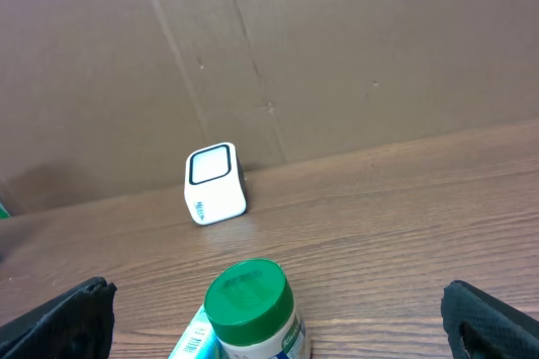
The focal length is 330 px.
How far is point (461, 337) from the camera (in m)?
0.086
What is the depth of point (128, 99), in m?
0.657
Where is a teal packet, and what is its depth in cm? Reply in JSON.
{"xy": [204, 344], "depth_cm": 26.1}
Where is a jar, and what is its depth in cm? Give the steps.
Location: (250, 302)
Edge pixels: (215, 333), (295, 302)
Size in the image = sqrt((295 - 215)**2 + (333 - 302)**2) = 86 px
Real size ~ 6.1 cm
Depth = focal length * real size / size in the image = 330 * 6.1 / 86 = 23.4 cm
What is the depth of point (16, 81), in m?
0.682
